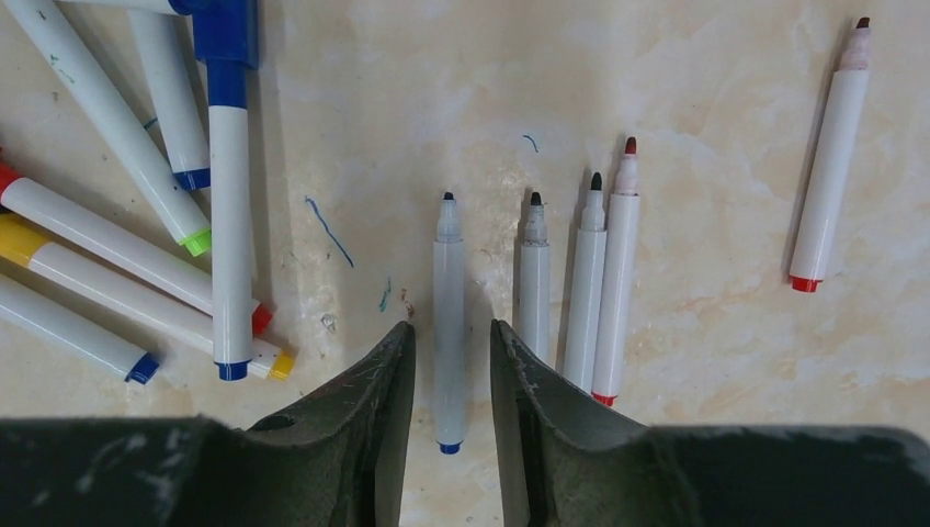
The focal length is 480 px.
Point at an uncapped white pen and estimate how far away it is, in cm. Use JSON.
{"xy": [448, 264], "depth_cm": 14.7}
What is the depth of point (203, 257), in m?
0.14
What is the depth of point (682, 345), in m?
0.17
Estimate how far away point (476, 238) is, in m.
0.15
